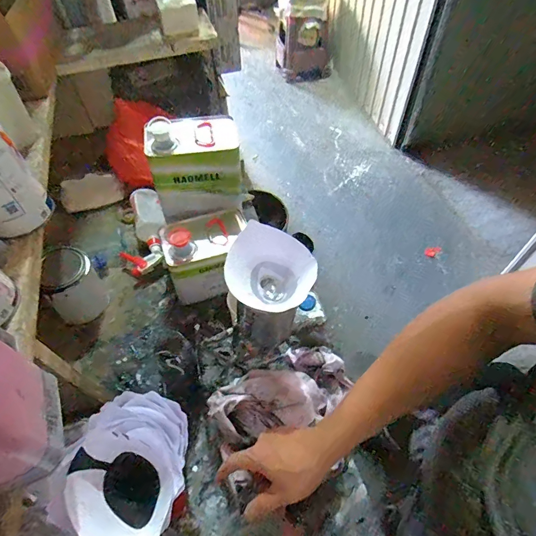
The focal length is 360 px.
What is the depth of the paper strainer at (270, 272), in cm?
48.8
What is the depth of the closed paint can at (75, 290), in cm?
73.3
